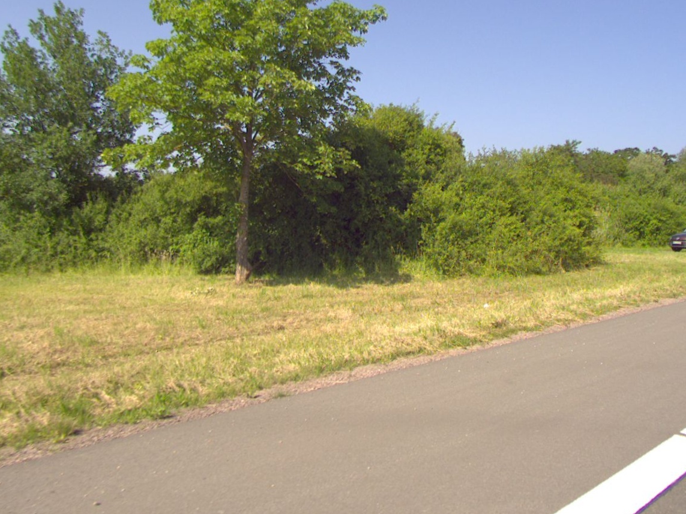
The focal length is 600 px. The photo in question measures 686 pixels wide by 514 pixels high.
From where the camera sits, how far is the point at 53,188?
2040 centimetres

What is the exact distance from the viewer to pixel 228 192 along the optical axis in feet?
59.7

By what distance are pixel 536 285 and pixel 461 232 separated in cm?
285

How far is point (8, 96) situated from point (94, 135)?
3547 millimetres

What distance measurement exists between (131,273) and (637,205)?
38.4 m

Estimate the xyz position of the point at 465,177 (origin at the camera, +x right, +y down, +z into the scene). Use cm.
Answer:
(384, -243, 1901)

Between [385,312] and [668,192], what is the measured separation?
48.8m

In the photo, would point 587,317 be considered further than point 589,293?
No

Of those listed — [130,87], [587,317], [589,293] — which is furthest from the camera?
[589,293]

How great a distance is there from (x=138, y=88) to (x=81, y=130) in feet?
43.3

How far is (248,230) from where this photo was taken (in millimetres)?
18703

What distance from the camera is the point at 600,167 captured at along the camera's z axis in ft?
247

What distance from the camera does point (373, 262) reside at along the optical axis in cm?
1748

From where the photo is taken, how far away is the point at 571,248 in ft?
61.6

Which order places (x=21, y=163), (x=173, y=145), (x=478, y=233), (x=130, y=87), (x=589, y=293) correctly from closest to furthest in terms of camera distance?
(x=130, y=87)
(x=589, y=293)
(x=173, y=145)
(x=478, y=233)
(x=21, y=163)

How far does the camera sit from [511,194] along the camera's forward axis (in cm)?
1860

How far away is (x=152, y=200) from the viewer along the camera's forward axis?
2174 centimetres

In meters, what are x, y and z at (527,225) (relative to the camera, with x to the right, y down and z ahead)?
(5.56, -0.94, 18.56)

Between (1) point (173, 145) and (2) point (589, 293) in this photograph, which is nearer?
(2) point (589, 293)

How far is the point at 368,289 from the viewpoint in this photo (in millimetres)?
15090

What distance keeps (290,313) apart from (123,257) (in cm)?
1181

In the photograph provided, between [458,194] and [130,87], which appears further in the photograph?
[458,194]

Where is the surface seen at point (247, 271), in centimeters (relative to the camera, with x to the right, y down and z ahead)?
(-311, 45, 1925)
